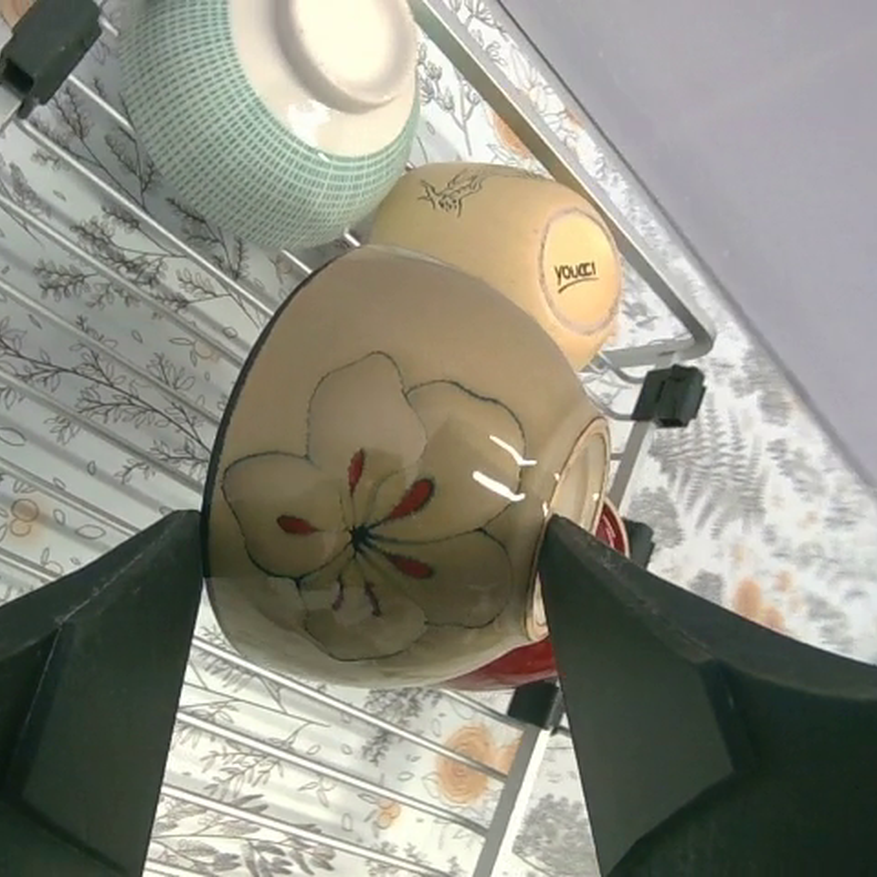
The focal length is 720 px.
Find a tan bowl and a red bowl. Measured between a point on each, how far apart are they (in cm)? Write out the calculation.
Tan bowl: at (523, 232), depth ≈ 25.3 cm
Red bowl: at (530, 662), depth ≈ 25.4 cm
Offset in the image plane ≈ 15.2 cm
Depth offset = 25.4 − 25.3 = 0.1 cm
Distance = √(offset in the image plane² + depth offset²) = √(15.2² + 0.1²) = 15.2 cm
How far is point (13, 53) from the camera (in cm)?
18.1
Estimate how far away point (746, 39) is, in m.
0.39
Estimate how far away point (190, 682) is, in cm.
29.0
